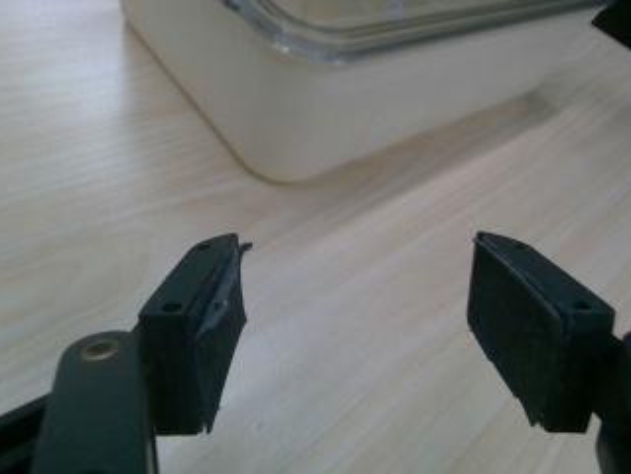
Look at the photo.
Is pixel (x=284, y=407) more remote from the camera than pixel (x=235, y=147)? no
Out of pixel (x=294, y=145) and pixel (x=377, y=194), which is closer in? pixel (x=294, y=145)
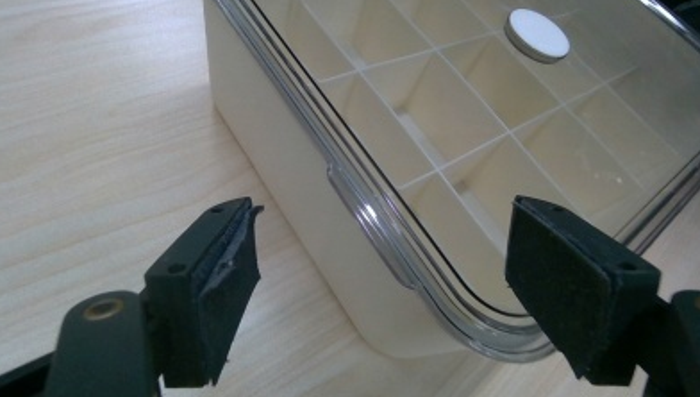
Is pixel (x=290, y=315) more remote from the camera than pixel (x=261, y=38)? yes
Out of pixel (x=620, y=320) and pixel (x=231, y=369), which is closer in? pixel (x=620, y=320)
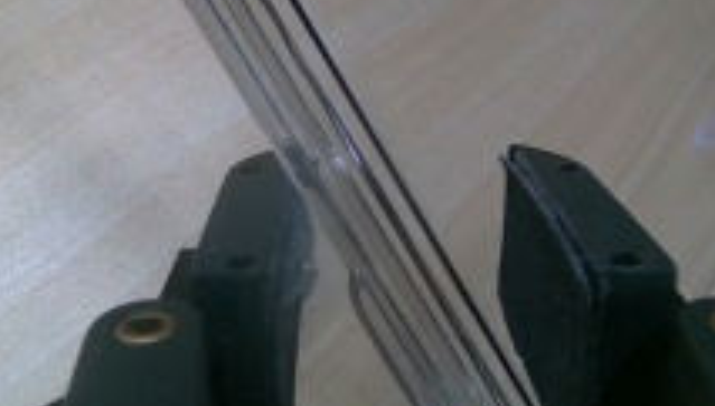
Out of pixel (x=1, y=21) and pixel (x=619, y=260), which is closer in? pixel (x=619, y=260)
